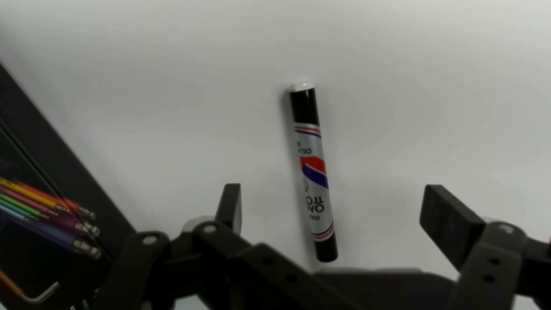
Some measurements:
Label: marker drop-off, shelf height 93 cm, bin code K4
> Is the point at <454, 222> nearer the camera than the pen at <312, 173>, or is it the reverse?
The point at <454, 222>
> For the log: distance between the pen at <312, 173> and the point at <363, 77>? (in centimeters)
Around 6.6cm
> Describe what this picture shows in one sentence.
A black and silver marker lies on a white surface between two dark gripper fingers, with a bundle of colourful pencil-like sticks on a dark area at the left.
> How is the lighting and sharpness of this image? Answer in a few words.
Dim lighting, slightly soft focus
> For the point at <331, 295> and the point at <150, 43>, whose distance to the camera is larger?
The point at <150, 43>
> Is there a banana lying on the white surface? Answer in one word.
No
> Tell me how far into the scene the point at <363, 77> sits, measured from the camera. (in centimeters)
Around 20.7cm
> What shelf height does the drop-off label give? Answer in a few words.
93 cm
